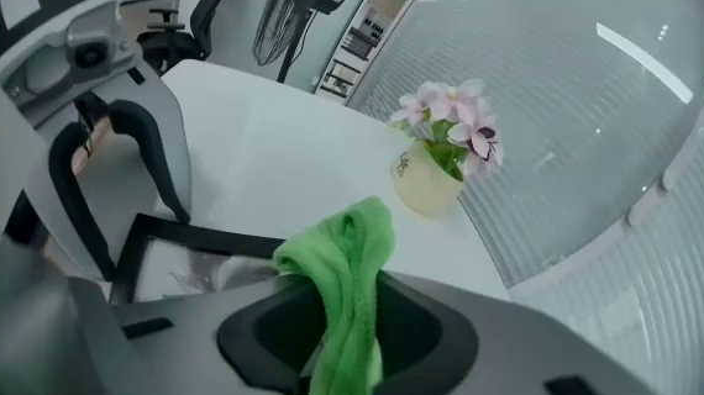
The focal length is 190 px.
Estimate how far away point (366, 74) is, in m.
0.960
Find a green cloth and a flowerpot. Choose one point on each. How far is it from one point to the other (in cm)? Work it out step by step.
Green cloth: pixel (340, 254), depth ≈ 9.8 cm
Flowerpot: pixel (427, 190), depth ≈ 25.5 cm
Gap in the image plane ≈ 11.9 cm
Depth gap = 25.5 - 9.8 = 15.7 cm
Total distance = √(gap in the image plane² + depth gap²) = √(11.9² + 15.7²) = 19.7 cm
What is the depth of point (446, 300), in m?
0.060
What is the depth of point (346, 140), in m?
0.314
